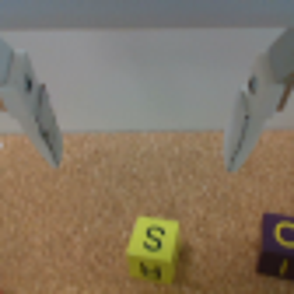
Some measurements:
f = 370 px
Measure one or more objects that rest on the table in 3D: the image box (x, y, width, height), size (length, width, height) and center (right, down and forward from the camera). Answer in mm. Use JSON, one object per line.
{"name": "yellow letter cube", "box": [126, 217, 52, 67], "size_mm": [36, 35, 35], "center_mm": [6, 82, 290]}

